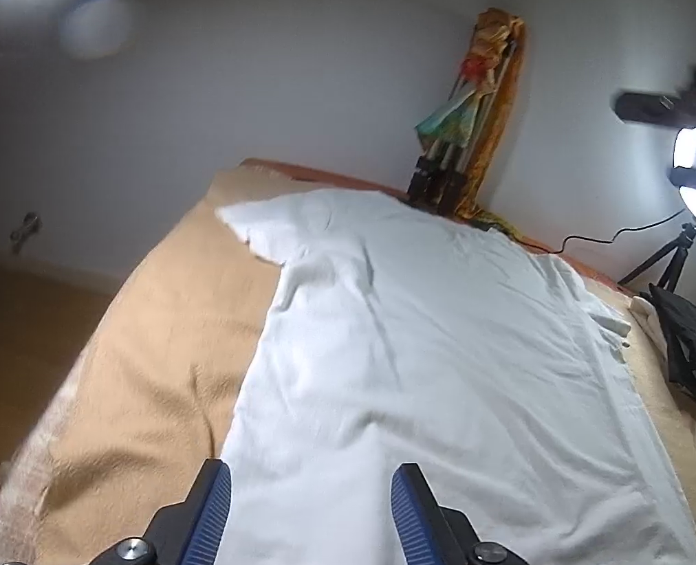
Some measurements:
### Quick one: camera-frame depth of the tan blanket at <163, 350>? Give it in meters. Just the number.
0.26

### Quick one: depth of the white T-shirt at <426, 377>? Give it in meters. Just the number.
0.30

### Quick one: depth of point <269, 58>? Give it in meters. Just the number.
0.57

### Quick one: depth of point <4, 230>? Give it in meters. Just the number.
0.72

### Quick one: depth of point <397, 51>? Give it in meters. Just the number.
0.55

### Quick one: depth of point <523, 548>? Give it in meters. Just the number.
0.20

